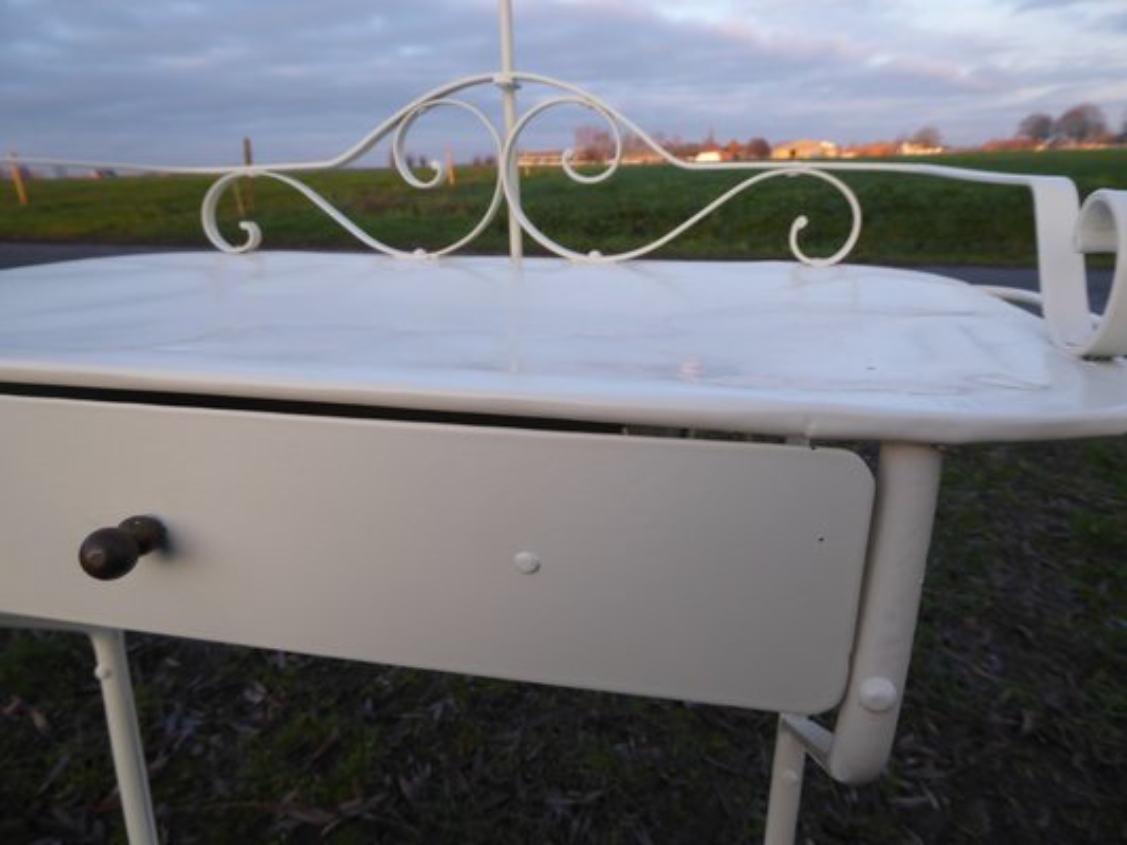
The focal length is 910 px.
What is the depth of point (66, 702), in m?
0.69
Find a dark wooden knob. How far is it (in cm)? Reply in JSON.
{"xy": [121, 548], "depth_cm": 28.3}
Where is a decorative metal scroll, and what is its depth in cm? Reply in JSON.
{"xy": [512, 176], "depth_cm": 63.8}
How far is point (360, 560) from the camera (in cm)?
28.7
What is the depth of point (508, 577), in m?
0.28
